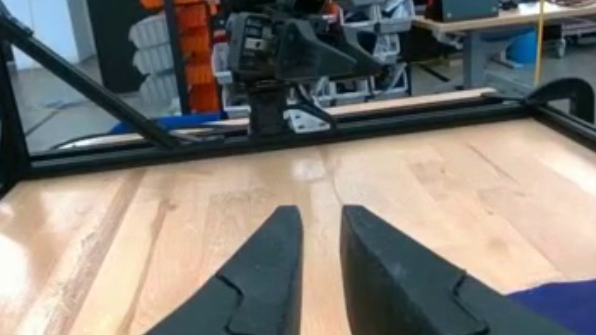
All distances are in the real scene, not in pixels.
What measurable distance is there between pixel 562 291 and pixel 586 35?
5.350 meters

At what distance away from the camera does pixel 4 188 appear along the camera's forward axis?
0.717 metres

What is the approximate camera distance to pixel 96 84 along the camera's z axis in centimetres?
72.0

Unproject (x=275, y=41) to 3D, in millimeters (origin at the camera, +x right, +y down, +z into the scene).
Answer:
(-21, -119, 514)

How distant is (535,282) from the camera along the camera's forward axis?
16.64 inches

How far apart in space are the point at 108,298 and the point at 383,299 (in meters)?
0.421

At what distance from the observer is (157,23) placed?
2.665 meters

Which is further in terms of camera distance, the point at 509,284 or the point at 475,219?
the point at 475,219

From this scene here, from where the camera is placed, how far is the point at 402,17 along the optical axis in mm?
2234

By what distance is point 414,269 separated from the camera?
0.254ft

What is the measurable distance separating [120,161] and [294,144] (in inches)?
9.56

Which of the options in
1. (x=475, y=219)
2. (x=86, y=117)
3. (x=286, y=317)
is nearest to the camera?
(x=286, y=317)

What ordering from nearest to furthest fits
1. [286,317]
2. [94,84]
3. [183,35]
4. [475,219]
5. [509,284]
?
[286,317], [509,284], [475,219], [94,84], [183,35]

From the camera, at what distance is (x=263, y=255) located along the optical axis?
0.081 metres

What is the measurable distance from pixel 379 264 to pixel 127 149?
2.455 ft

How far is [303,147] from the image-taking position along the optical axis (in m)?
0.762

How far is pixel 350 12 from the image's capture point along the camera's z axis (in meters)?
2.306

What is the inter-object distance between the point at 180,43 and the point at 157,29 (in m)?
0.150

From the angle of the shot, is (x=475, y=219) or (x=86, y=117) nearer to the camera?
(x=475, y=219)

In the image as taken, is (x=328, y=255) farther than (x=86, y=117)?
No

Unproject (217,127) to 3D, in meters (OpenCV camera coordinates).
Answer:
(-0.127, -0.064, 0.860)

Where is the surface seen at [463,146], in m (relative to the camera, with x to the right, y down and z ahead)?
(0.206, -0.028, 0.701)

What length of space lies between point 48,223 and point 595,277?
0.533 meters
